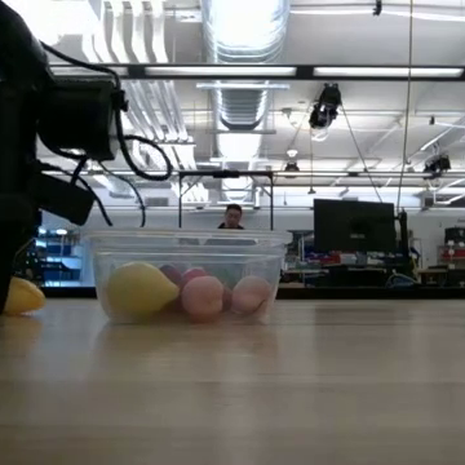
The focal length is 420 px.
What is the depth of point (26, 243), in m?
0.374
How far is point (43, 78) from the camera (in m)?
0.393
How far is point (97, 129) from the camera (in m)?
0.398
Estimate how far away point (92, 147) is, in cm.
41.5
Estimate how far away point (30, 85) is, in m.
0.439
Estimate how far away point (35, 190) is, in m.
0.389
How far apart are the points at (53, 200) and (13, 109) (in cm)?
9.0
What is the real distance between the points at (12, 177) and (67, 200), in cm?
5.1
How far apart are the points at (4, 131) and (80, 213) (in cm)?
9.8
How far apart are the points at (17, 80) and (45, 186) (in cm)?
12.0
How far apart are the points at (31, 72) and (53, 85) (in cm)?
2.3
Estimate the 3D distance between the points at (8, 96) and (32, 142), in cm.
4.5
